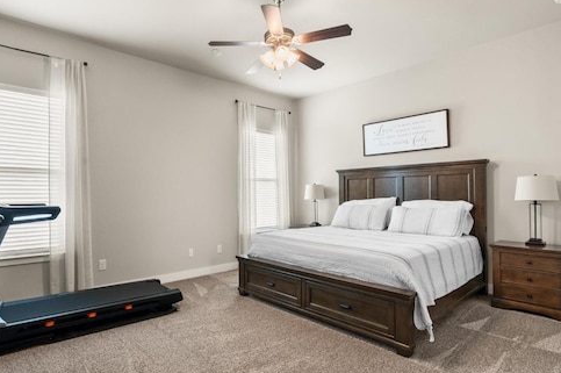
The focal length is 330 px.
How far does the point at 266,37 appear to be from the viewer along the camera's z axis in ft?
9.48

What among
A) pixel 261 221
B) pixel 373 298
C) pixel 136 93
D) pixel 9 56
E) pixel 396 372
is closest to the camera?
pixel 396 372

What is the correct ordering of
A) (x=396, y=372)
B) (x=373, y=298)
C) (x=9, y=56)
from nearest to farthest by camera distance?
(x=396, y=372) < (x=373, y=298) < (x=9, y=56)

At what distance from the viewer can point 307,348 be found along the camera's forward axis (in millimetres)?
2509

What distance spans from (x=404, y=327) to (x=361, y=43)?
10.4 ft

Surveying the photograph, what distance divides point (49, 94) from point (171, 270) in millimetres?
2550

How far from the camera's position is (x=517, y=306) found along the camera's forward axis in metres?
3.40

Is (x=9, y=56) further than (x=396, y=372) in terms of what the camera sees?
Yes

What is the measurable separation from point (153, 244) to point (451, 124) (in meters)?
4.17

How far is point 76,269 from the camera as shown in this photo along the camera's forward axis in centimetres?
344

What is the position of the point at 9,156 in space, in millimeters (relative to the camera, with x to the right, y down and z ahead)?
(-2753, -306, 3141)

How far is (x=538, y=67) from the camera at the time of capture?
12.7 ft

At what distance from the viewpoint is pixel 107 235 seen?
3786mm

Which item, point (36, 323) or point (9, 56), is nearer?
point (36, 323)

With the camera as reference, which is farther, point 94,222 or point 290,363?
point 94,222

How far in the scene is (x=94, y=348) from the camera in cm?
241

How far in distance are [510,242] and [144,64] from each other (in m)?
4.82

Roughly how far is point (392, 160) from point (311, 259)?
8.13 ft

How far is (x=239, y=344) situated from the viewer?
2546mm

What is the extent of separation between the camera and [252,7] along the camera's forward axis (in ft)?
10.6

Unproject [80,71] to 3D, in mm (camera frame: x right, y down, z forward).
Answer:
(-2270, -1297, 3620)

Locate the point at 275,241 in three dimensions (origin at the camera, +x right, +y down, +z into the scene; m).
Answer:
(-0.06, 0.61, 3.63)

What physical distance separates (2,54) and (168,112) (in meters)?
1.84
